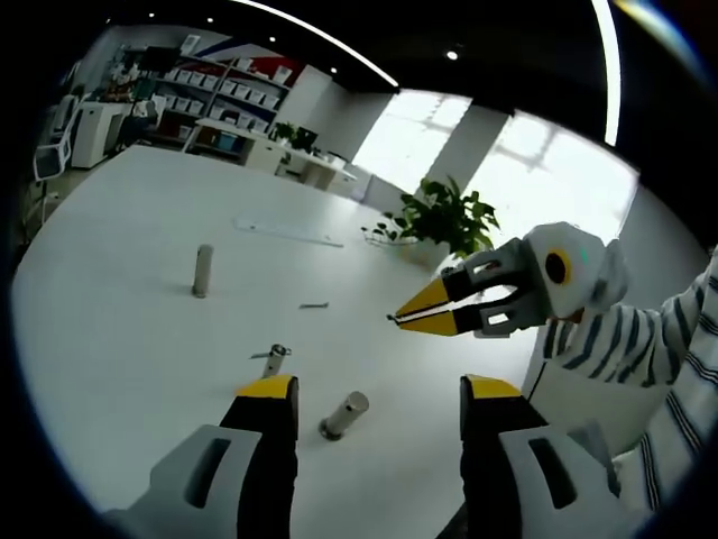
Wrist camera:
**Please compare the surface at column 295, row 79 and the surface at column 246, row 149 and say which is nearer to the camera.**
The surface at column 246, row 149.

**From the camera, how far is the surface at column 423, row 170, in centimetres? Roughly is fine.**
314 centimetres.

**What depth does the camera see the surface at column 342, row 98 at, in centimetres? Roughly is fine.**
461 centimetres.

**Is the surface at column 275, row 153 or is the surface at column 457, row 376 the farther one from the camera?**
The surface at column 275, row 153.

**Tell me the distance from the viewpoint to the surface at column 407, row 139. In centimetres, please. Roughly is fine.**
337 centimetres.

**How far off is the surface at column 457, row 376 from the surface at column 407, row 139, in centimetres? Roughly is fine.**
381 centimetres.

**What is the distance between the surface at column 295, row 79 and the surface at column 246, row 149, measured point to point, in centimetres? Roughly is fine.**
268 centimetres.

